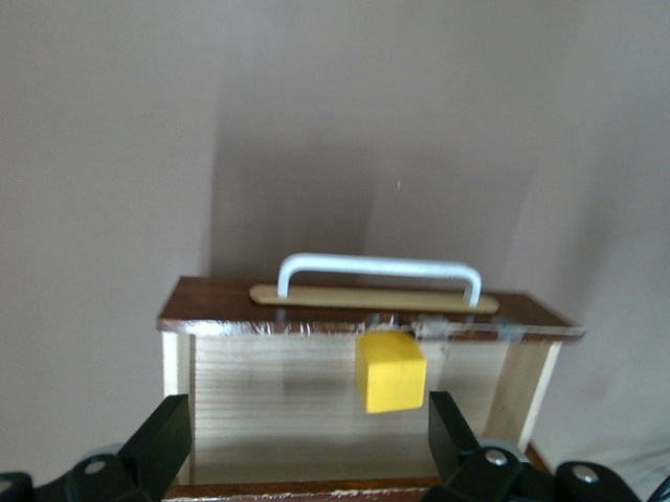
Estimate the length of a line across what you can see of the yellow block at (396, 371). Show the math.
True size ≈ 5.7 cm
Opposite edges: (355, 371), (426, 371)
Size in pixels = 426 - 355 = 71 px
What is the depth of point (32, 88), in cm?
35.4
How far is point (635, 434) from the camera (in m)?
0.662
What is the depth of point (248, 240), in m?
0.437
